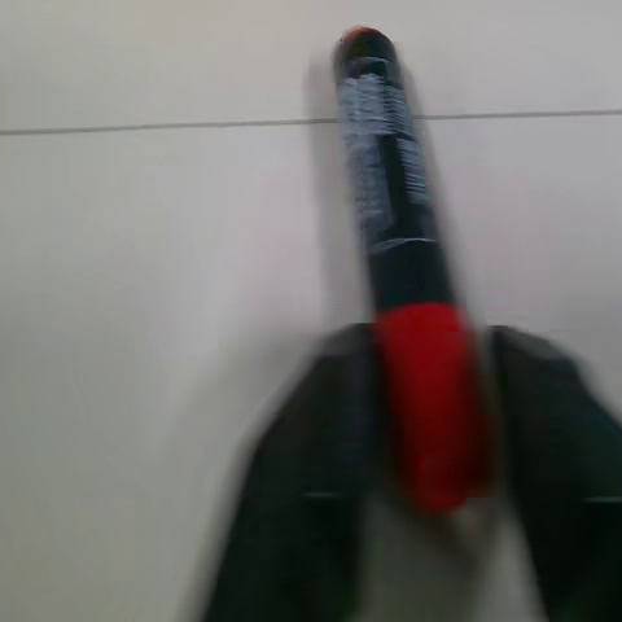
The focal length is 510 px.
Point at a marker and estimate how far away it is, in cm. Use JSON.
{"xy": [423, 336], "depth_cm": 9.0}
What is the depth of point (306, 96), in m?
0.164
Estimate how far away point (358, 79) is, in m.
0.123
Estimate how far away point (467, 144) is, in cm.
15.0
